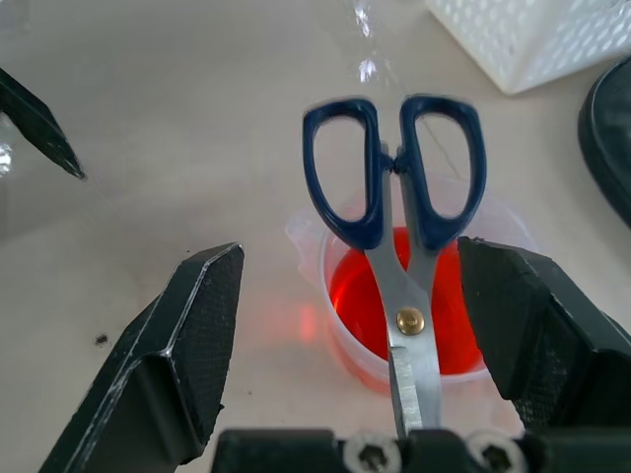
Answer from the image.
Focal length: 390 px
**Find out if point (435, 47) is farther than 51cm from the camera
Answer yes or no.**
no

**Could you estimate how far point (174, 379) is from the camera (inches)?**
2.4in

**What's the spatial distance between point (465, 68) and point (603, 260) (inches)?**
7.2in

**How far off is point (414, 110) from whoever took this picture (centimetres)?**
14.9cm

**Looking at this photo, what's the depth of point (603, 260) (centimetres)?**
24.4cm

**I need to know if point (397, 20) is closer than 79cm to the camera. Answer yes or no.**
yes

